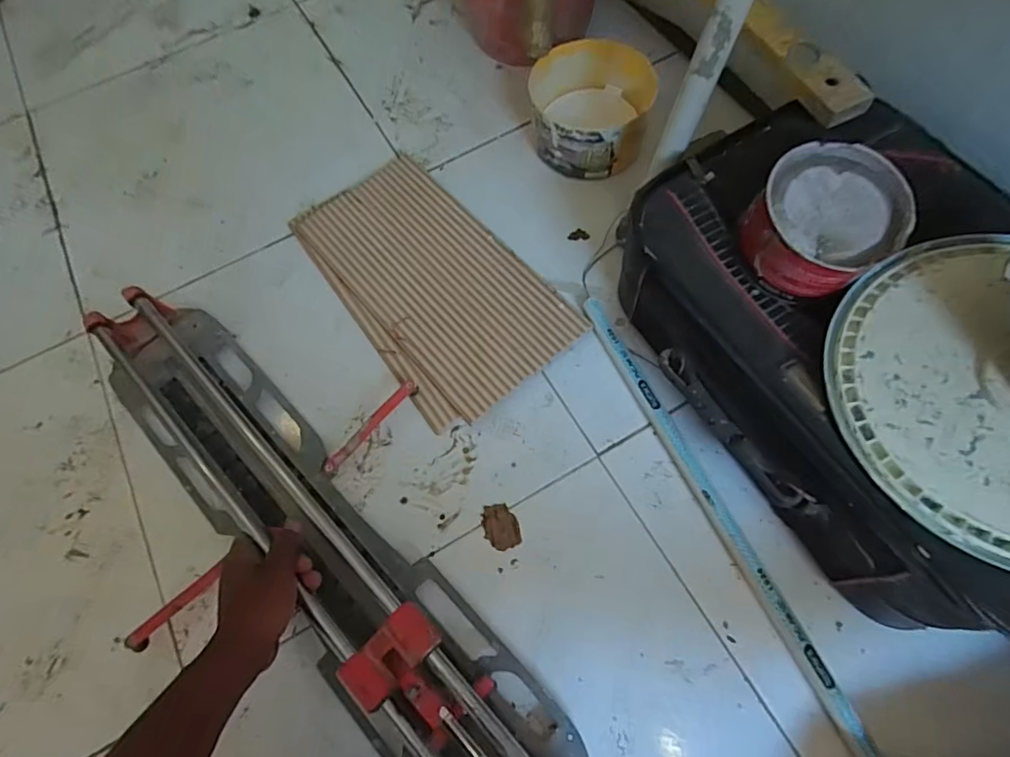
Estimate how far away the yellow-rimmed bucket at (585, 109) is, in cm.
77.4
